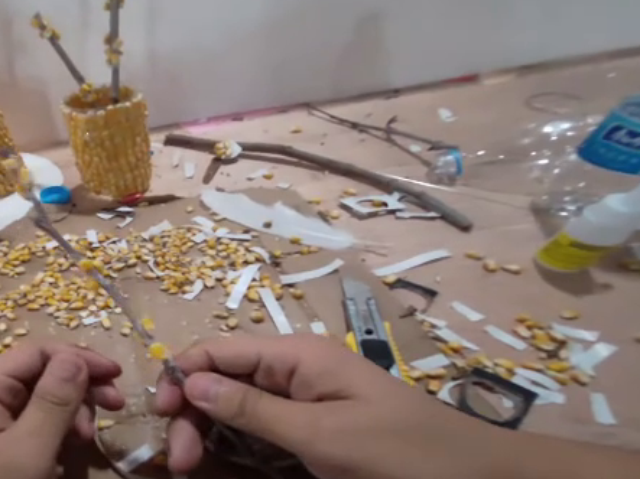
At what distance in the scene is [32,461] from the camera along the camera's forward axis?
0.472 ft

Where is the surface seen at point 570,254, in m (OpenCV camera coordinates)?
(0.157, 0.016, 0.434)

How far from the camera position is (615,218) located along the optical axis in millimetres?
404

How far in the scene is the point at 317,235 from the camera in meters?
0.433

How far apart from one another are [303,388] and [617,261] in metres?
0.339

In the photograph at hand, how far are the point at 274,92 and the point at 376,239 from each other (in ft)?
1.023

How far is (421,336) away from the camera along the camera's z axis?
1.188ft

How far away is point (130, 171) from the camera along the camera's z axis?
415 mm

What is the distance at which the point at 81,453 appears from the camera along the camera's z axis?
0.232m

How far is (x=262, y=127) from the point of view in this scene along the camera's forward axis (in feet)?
1.944

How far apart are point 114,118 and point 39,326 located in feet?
0.779

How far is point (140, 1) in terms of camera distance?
1.564 feet

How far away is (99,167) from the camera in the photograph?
397mm

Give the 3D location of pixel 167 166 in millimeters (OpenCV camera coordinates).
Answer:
(-156, -111, 498)

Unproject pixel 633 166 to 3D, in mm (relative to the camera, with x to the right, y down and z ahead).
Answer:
(190, -63, 444)

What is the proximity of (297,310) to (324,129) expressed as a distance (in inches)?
13.43
